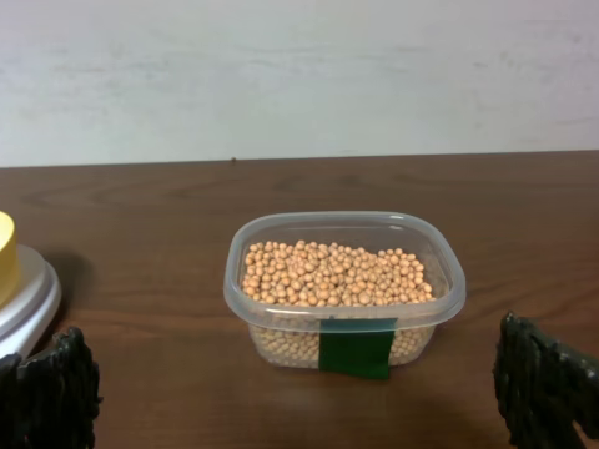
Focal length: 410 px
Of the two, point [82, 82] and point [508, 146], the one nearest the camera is point [82, 82].
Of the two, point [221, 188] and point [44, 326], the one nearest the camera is point [44, 326].
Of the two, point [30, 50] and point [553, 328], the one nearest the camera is point [553, 328].
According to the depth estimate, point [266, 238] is 32.7 centimeters from the camera.
